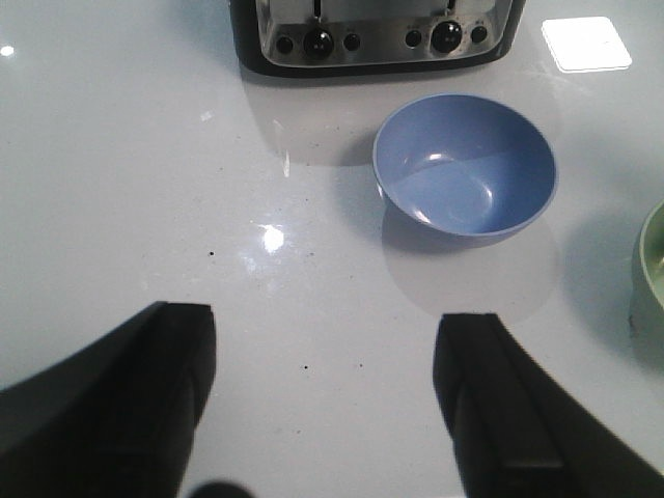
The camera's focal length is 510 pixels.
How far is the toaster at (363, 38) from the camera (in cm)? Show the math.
Physical span ≈ 25.2 cm
Endpoints: (234, 38), (513, 38)
Apparent span = 513 - 234 = 279 px
Depth = focal length · physical span / apparent span = 510 · 25.2 / 279 = 46.1 cm
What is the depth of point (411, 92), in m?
0.487
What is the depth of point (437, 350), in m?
0.110
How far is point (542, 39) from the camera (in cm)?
52.6
